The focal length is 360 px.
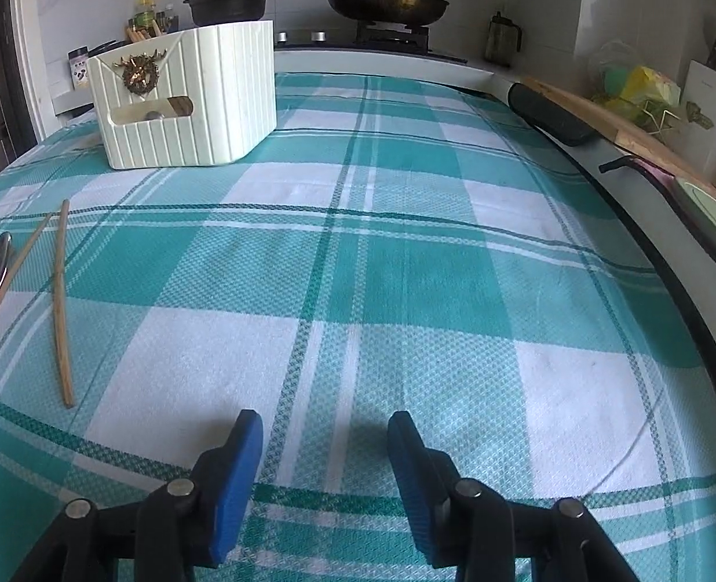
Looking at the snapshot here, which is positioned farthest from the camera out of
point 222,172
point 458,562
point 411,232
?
point 222,172

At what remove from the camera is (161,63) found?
0.679ft

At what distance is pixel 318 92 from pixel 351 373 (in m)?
0.498

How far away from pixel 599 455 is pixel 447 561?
0.101m

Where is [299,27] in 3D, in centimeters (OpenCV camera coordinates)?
(-16.7, -90.3, 95.7)

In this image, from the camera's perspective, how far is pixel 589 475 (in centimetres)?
10.8

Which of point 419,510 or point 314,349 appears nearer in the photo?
point 419,510

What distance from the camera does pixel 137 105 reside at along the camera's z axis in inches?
9.22

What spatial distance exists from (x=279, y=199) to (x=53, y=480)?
210 mm

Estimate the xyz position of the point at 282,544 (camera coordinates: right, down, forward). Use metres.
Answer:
(-0.022, 0.078, 0.088)

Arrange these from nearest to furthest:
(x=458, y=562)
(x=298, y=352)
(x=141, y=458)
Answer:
(x=458, y=562) → (x=141, y=458) → (x=298, y=352)

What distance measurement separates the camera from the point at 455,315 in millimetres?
166

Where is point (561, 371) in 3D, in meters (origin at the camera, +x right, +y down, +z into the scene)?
(0.097, 0.035, 0.145)

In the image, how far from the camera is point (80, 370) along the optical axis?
0.403 feet

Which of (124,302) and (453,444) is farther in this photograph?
(124,302)

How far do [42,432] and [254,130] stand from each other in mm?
288

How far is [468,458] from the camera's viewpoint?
0.114 metres

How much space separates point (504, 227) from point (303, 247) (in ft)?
0.456

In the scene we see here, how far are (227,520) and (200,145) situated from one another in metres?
0.283

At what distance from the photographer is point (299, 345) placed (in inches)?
5.76

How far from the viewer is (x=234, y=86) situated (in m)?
0.241

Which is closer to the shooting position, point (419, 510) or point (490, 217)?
point (419, 510)

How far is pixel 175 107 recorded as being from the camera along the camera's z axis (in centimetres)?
23.8
